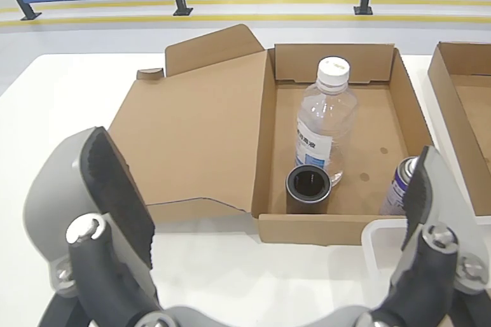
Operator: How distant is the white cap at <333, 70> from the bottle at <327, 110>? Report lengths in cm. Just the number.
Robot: 4.3
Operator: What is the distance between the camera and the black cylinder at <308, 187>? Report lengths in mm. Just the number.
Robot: 351
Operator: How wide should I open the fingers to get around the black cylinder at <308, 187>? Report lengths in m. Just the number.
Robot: 0.048
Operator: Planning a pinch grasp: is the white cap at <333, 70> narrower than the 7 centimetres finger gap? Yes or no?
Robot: yes
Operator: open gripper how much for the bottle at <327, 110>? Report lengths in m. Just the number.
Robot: 0.058
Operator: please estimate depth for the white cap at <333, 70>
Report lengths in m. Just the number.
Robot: 0.287
